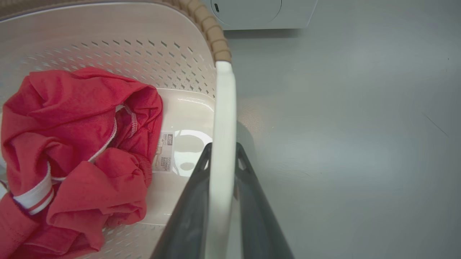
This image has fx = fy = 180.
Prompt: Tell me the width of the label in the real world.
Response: approximately 2.2 cm

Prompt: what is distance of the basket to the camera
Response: approximately 16.3 cm

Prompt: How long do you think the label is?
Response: approximately 5.0 cm

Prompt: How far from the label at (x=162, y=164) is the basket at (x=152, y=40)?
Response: approximately 13.5 cm

